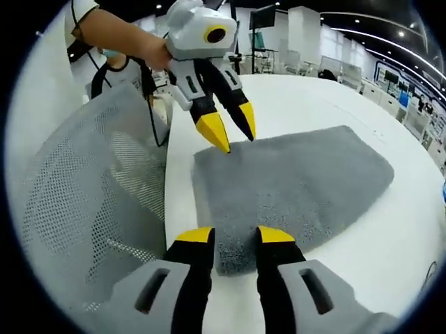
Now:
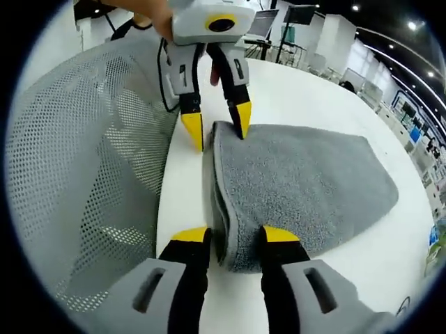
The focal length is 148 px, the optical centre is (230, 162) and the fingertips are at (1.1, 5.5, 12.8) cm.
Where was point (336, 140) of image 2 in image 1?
[318, 136]
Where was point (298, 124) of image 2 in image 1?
[278, 132]
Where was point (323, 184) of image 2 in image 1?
[307, 183]
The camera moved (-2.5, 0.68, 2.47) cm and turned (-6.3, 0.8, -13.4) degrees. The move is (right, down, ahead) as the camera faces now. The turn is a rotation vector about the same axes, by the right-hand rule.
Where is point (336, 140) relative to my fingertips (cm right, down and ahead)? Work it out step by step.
In image 1: (318, 136)
Lens distortion: too large to triangulate
Depth by eye ~ 20.1 cm
Right of the camera ~ 18.0 cm
Down from the camera ~ -3.8 cm
From the fingertips = (right, down, depth) - fingertips = (18.0, -3.8, 20.1) - (1.1, 5.5, 12.8) = (16.9, -9.3, 7.3) cm
Is that point where the fingertips would close? no
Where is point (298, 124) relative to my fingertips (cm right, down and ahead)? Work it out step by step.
In image 1: (278, 132)
Lens distortion: too large to triangulate
Depth by eye ~ 25.0 cm
Right of the camera ~ 12.8 cm
Down from the camera ~ -7.3 cm
From the fingertips = (right, down, depth) - fingertips = (12.8, -7.3, 25.0) - (1.1, 5.5, 12.8) = (11.7, -12.8, 12.2) cm
Is that point where the fingertips would close? no
